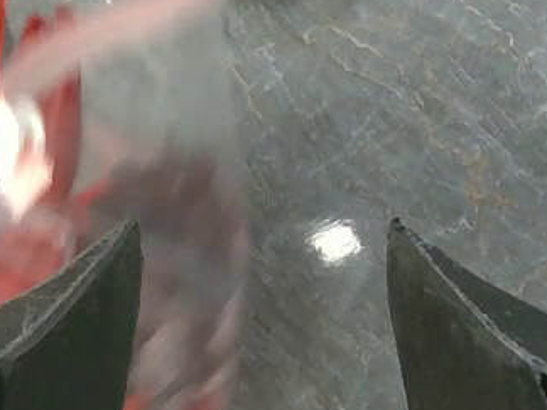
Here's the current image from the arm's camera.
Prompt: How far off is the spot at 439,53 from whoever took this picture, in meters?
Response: 0.495 m

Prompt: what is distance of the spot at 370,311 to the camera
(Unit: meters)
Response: 0.456 m

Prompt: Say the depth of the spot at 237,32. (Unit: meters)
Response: 0.541 m

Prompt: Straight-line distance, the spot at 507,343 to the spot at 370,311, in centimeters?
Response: 37.6 cm

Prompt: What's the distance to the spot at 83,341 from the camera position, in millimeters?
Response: 103 mm

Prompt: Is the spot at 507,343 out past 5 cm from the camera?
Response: Yes

